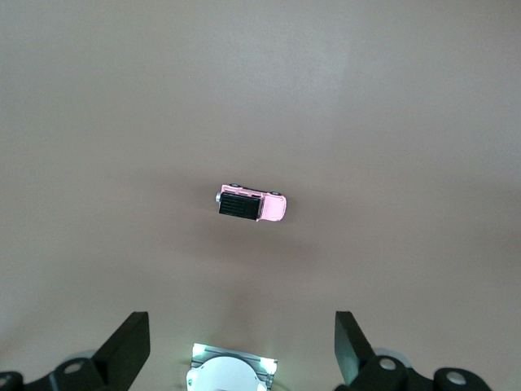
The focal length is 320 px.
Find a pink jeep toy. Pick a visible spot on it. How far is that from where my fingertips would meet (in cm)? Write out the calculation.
Where the fingertips would meet: pixel (243, 318), depth ≈ 16.4 cm
Pink jeep toy: pixel (239, 201), depth ≈ 57.2 cm
Ahead = object depth - fingertip depth = 57.2 - 16.4 = 40.8 cm
Right of the fingertips ≈ -3.2 cm
Down from the fingertips ≈ -5.8 cm
Straight-line distance = √(ahead² + right² + down²) = √(40.8² + (-3.2)² + (-5.8)²) = 41.3 cm
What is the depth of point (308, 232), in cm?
63.6
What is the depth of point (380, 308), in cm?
67.3
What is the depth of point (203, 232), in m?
0.65
